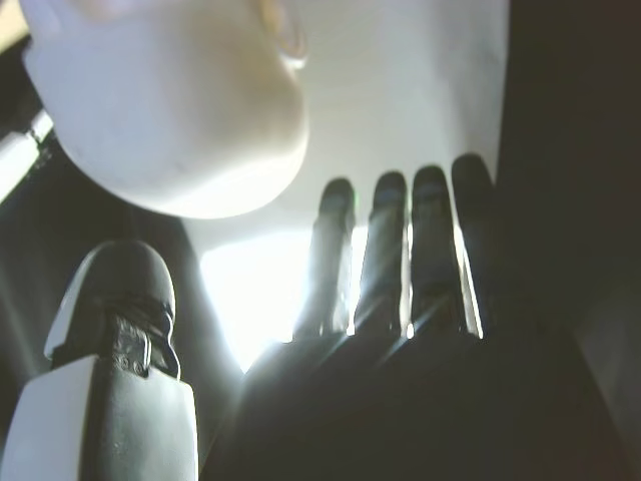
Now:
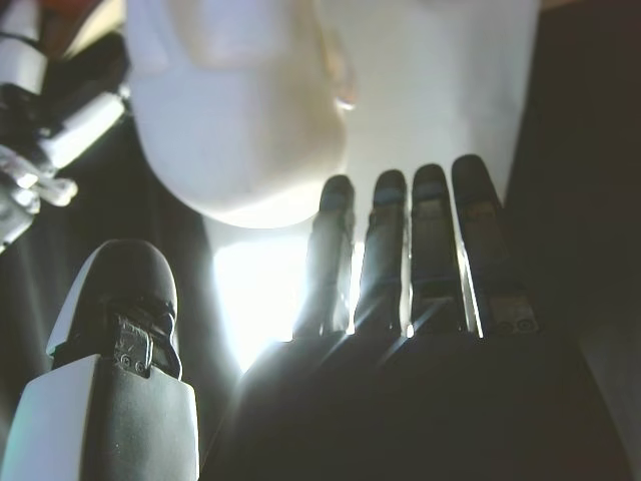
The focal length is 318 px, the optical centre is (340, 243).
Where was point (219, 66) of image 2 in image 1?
[122, 16]
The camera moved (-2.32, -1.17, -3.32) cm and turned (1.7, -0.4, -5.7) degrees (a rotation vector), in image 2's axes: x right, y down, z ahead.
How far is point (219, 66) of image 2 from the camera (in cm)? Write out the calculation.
Match in image 1: (122, 16)
Lens distortion: too large to triangulate
Depth ≈ 18.7 cm
